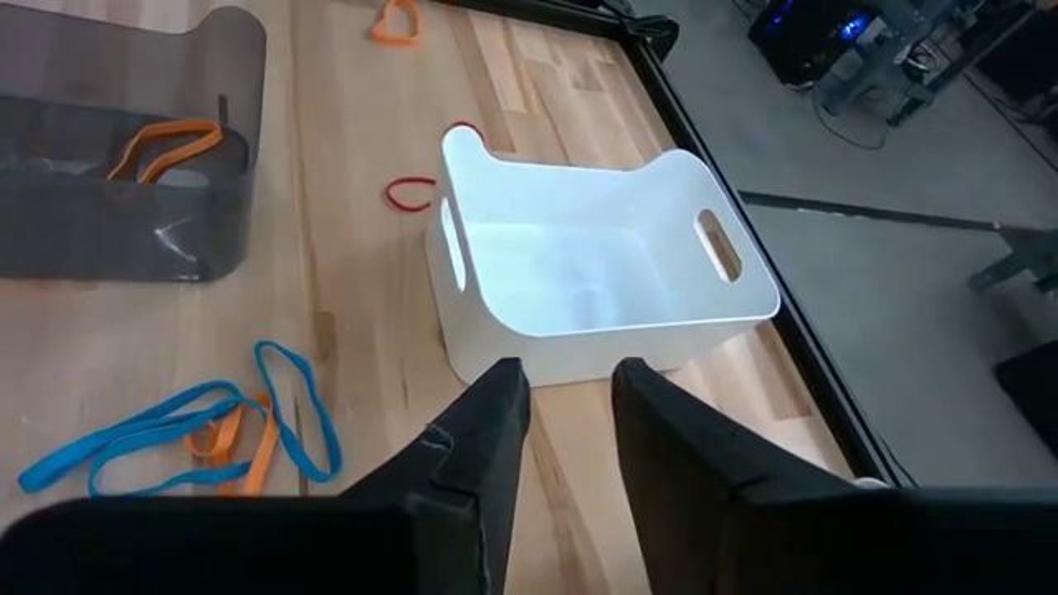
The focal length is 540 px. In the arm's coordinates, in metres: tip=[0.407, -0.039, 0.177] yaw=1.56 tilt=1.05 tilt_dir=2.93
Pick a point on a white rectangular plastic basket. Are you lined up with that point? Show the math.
White rectangular plastic basket: pixel (577, 271)
Going straight down, the gripper lands at: (418, 566)
Offset right in the image ≈ 0.087 m
Offset up in the image ≈ 0.196 m
Image right, in the arm's axes = (cos(yaw), sin(yaw)) = (cos(1.56), sin(1.56)) = (0.011, 1.000)
Image up, in the arm's axes = (-sin(yaw), cos(yaw)) = (-1.000, 0.011)
Move = offset right · image right + offset up · image up = 0.087 · (0.011, 1.000) + 0.196 · (-1.000, 0.011) = (-0.195, 0.089) m
Goal = tip + move = (0.407, -0.039) + (-0.195, 0.089) = (0.212, 0.050) m
Distance to move = √((-0.195)² + 0.089²) = 0.214 m
Lined up (within 0.02 m)? 0.214 ≥ 0.02, so no
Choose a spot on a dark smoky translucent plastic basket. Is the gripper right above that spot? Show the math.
Dark smoky translucent plastic basket: pixel (100, 197)
Going straight down, the gripper lands at: (418, 566)
Offset right in the image ≈ -0.158 m
Offset up in the image ≈ 0.109 m
Image right, in the arm's axes = (cos(yaw), sin(yaw)) = (cos(1.56), sin(1.56)) = (0.011, 1.000)
Image up, in the arm's axes = (-sin(yaw), cos(yaw)) = (-1.000, 0.011)
Move = offset right · image right + offset up · image up = -0.158 · (0.011, 1.000) + 0.109 · (-1.000, 0.011) = (-0.111, -0.157) m
Goal = tip + move = (0.407, -0.039) + (-0.111, -0.157) = (0.296, -0.196) m
Distance to move = √((-0.111)² + (-0.157)²) = 0.192 m
Lined up (within 0.02 m)? 0.192 ≥ 0.02, so no
